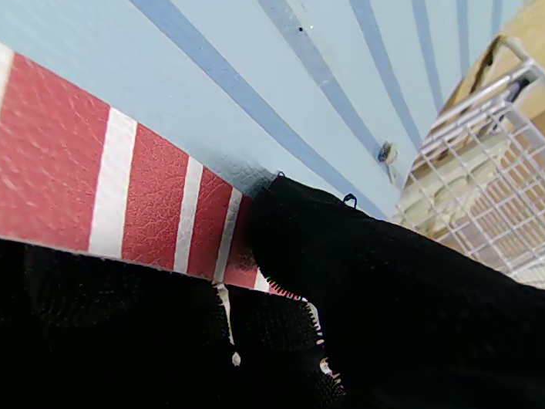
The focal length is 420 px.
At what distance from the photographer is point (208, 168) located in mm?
95

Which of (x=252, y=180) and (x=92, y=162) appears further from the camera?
(x=252, y=180)

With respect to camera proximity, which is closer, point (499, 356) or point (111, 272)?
point (499, 356)

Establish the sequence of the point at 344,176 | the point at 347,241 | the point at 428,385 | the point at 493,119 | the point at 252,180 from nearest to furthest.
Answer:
the point at 428,385
the point at 347,241
the point at 252,180
the point at 344,176
the point at 493,119

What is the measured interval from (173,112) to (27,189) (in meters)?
0.03

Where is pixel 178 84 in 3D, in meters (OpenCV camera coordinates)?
(-0.019, -0.024, 0.084)

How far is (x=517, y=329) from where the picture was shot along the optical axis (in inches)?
2.27

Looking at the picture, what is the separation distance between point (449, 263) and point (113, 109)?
6.1 cm

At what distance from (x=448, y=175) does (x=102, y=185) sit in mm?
216

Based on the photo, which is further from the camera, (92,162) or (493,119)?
(493,119)

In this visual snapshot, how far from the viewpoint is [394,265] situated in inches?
2.75

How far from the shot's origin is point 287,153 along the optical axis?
0.12 m

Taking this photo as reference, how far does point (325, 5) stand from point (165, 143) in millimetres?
60

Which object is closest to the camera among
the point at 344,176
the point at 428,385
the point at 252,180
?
the point at 428,385

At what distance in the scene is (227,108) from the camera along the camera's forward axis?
0.320ft

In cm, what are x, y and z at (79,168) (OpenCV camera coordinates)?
(-3.2, -0.6, 6.7)

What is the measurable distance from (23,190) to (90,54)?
24 mm

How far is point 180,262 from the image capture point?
0.292 ft

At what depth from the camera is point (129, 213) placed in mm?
77

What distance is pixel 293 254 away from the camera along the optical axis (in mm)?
88

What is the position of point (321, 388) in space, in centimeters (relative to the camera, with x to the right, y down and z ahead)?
(1.2, 4.5, 10.2)

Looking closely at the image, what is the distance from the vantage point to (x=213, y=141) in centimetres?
9.6
